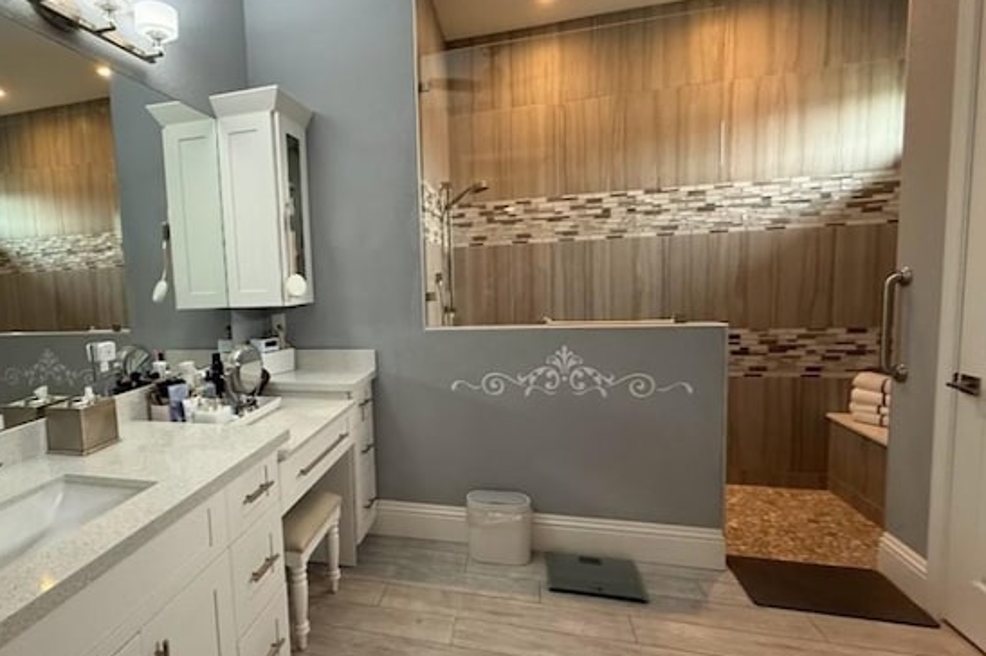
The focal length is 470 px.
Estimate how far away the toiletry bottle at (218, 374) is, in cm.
199.7
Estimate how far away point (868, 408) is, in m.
2.73
